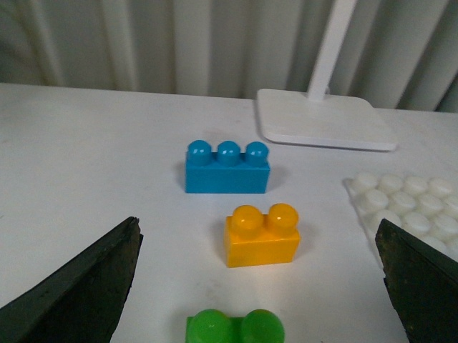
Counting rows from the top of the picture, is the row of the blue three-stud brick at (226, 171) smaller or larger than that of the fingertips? Smaller
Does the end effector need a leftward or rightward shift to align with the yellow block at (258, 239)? Right
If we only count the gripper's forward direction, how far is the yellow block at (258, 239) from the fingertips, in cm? Roughly 10.7 cm
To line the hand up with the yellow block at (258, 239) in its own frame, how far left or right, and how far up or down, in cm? Right by 1.6 cm; down by 10.3 cm
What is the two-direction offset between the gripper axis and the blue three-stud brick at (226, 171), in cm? Left by 1.2 cm; down by 8.9 cm
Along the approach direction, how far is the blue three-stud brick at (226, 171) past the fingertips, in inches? Roughly 7.9 in
